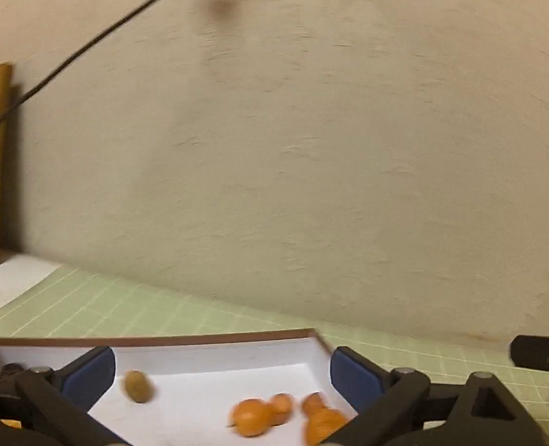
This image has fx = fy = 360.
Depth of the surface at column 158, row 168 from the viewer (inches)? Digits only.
18.5
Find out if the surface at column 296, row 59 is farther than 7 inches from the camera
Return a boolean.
true
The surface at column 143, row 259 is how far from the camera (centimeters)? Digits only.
50.3
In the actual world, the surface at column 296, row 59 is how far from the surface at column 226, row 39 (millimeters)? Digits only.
92
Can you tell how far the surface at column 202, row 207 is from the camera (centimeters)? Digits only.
47.2
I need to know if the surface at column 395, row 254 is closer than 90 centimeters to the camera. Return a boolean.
true
